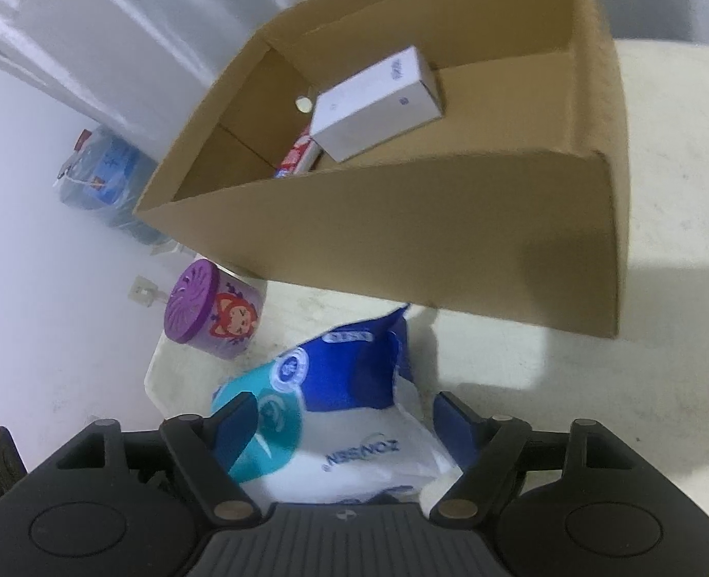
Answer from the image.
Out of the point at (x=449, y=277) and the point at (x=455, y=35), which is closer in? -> the point at (x=449, y=277)
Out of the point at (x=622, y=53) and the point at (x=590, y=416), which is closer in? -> the point at (x=590, y=416)
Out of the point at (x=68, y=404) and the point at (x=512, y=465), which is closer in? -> the point at (x=512, y=465)
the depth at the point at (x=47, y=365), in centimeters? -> 92.4 centimetres
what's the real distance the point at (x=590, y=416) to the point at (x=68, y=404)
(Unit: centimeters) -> 140.3 centimetres
